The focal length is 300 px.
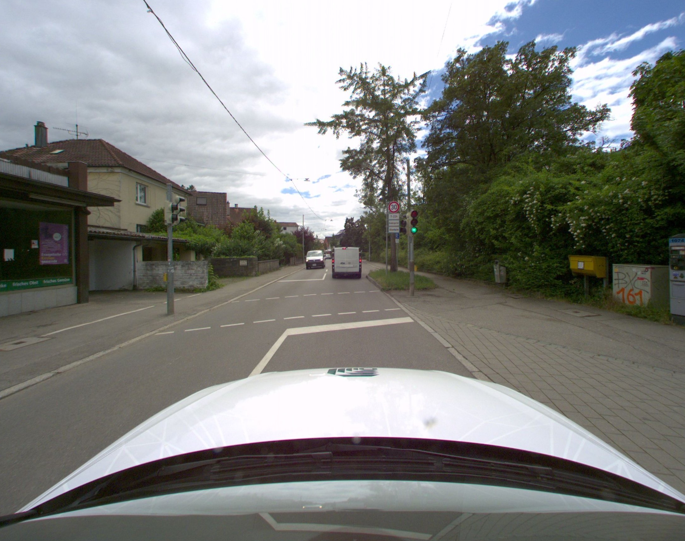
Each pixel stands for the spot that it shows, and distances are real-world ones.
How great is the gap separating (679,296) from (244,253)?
2228 centimetres

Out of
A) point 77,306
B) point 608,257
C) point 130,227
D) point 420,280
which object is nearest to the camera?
point 608,257

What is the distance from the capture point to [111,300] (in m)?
11.1

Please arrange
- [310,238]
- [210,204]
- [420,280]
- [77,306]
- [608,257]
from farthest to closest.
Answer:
[310,238] > [210,204] > [420,280] > [77,306] > [608,257]

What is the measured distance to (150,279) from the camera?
13580mm

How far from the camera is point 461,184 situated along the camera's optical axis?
50.5ft

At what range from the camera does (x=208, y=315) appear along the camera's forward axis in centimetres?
833

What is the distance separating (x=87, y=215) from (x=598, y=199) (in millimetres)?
15410

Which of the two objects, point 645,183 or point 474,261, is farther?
point 474,261

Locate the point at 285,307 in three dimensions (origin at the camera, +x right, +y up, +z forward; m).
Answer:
(-1.66, -1.05, 8.99)

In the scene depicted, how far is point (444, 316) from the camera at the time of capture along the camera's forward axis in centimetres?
758

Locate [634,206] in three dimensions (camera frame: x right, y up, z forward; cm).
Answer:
(698, 150, 706)

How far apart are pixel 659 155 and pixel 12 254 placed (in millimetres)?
15715

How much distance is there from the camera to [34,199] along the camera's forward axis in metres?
7.74

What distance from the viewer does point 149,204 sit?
23055 millimetres

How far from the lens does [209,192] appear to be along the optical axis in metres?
41.6

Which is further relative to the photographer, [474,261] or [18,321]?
[474,261]

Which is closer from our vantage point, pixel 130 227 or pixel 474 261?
pixel 474 261

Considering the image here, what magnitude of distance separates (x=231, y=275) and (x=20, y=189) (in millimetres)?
13711

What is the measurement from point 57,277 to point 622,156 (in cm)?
1706

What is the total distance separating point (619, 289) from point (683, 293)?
1.60m

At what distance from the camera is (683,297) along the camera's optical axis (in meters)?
6.10

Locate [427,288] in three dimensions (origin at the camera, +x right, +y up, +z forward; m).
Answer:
(3.65, -0.74, 13.00)
